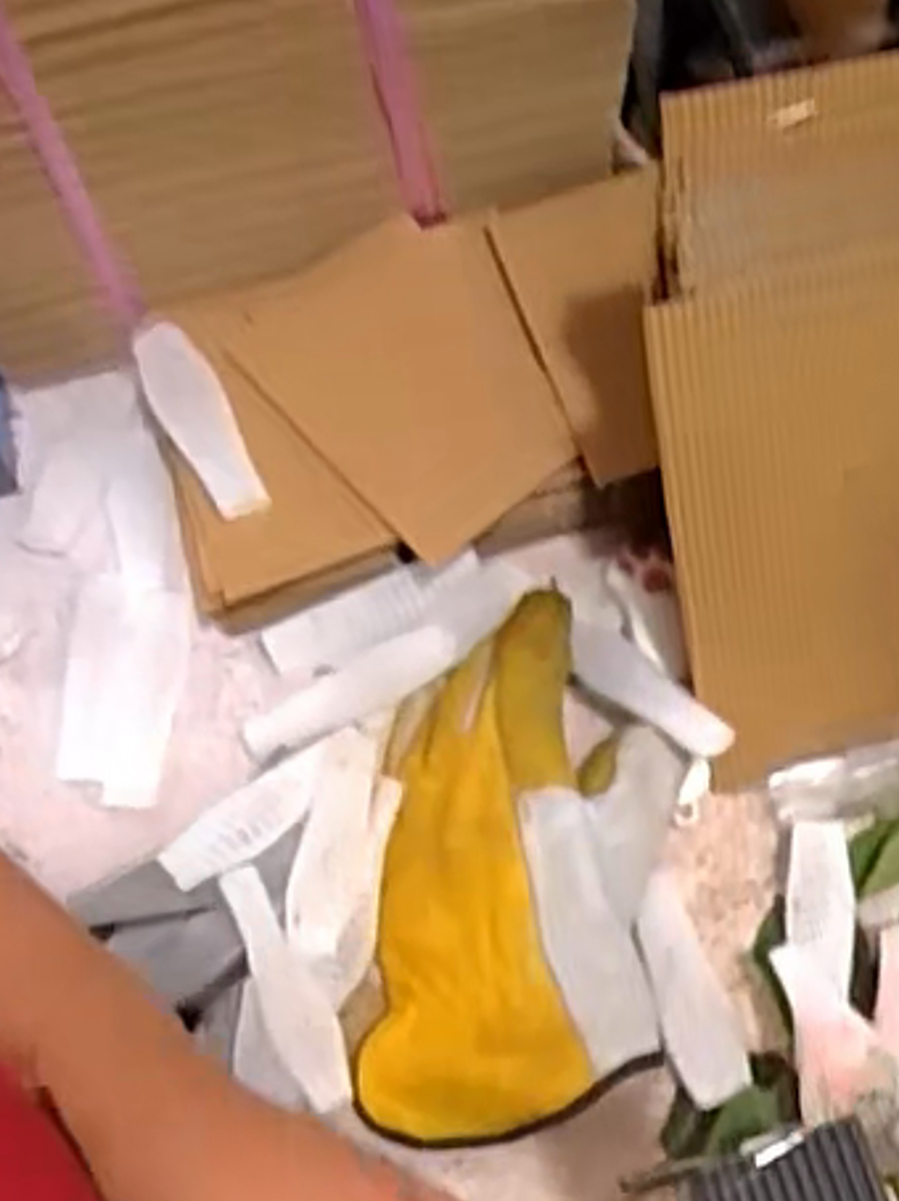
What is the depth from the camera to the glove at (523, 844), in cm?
52.9
